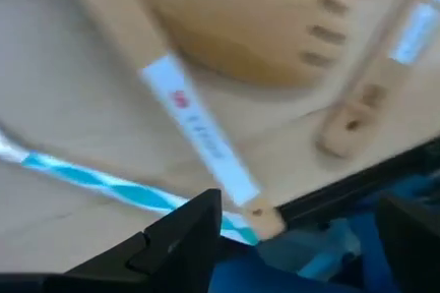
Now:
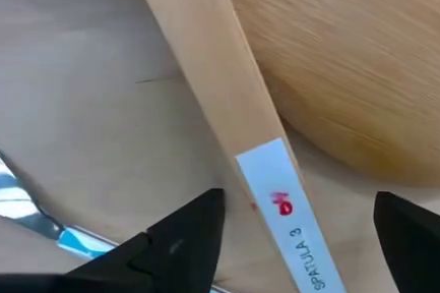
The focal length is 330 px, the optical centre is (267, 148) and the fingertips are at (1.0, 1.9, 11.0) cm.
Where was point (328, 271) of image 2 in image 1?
[224, 144]
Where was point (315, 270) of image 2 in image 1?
[213, 145]
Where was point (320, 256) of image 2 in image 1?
[216, 135]
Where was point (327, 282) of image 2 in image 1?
[223, 153]
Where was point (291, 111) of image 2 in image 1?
[182, 40]
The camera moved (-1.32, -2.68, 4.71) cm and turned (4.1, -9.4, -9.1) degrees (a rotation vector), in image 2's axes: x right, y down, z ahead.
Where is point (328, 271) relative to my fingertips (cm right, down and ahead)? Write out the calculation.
Same point in image 1: (224, 144)
Lens distortion: small
Without the rotation = (224, 144) rotated by (-4.1, 9.4, 9.1) degrees = (277, 165)
Disparity in y = 165 - 271 = -106 px
Pixels from centre = 165 - 148 = 17 px
Depth = (focal length * move down - pixels from centre * move ahead) / disparity = (330 * (-2.68) - 17 * 4.71) / (-106) = (-884.4 - 80.07) / (-106) = -964.47 / (-106) = 9.1 cm
Right of the camera = (x - centre x) * depth / focal length = (328 - 267) * 9.1 / 330 = 1.7 cm
Down from the camera = (y - centre y) * depth / focal length = (271 - 148) * 9.1 / 330 = 3.4 cm
Offset = (right, down, depth) - fingertips = (1.7, 3.4, 9.1) - (1.0, 1.9, 11.0) = (0.7, 1.5, -1.9) cm
Between the fingers? yes
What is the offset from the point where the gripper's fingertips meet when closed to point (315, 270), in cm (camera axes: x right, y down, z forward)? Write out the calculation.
Same point in image 1: (213, 145)
Lens distortion: small
Without the rotation = (213, 145) rotated by (-4.1, 9.4, 9.1) degrees = (267, 164)
Disparity in y = 164 - 270 = -106 px
Pixels from centre = 164 - 148 = 16 px
Depth = (focal length * move down - pixels from centre * move ahead) / disparity = (330 * (-2.68) - 16 * 4.71) / (-106) = (-884.4 - 75.36) / (-106) = -959.76 / (-106) = 9.1 cm
Right of the camera = (x - centre x) * depth / focal length = (315 - 267) * 9.1 / 330 = 1.3 cm
Down from the camera = (y - centre y) * depth / focal length = (270 - 148) * 9.1 / 330 = 3.4 cm
Offset = (right, down, depth) - fingertips = (1.3, 3.4, 9.1) - (1.0, 1.9, 11.0) = (0.3, 1.5, -1.9) cm
Between the fingers? yes
